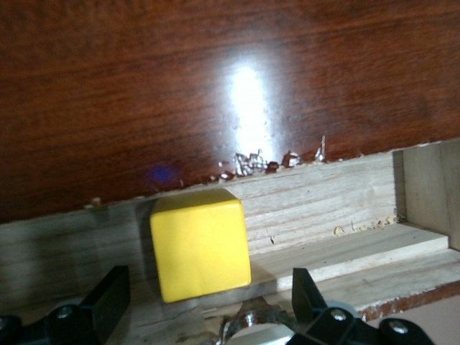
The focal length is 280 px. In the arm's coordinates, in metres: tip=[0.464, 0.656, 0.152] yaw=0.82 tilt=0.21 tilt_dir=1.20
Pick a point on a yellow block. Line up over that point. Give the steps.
Yellow block: pixel (198, 228)
Where the gripper would land: (213, 274)
Gap right in the picture ≈ -0.009 m
Gap up in the picture ≈ 0.032 m
Picture right, in the arm's axes = (cos(yaw), sin(yaw)) = (cos(0.82), sin(0.82)) = (0.682, 0.731)
Picture up, in the arm's axes = (-sin(yaw), cos(yaw)) = (-0.731, 0.682)
Move = gap right · picture right + gap up · picture up = -0.009 · (0.682, 0.731) + 0.032 · (-0.731, 0.682) = (-0.030, 0.015) m
Target = tip + move = (0.464, 0.656) + (-0.030, 0.015) = (0.434, 0.671) m
Distance to move = √((-0.030)² + 0.015²) = 0.034 m
Lined up already (within 0.02 m)? 0.034 ≥ 0.02, so no
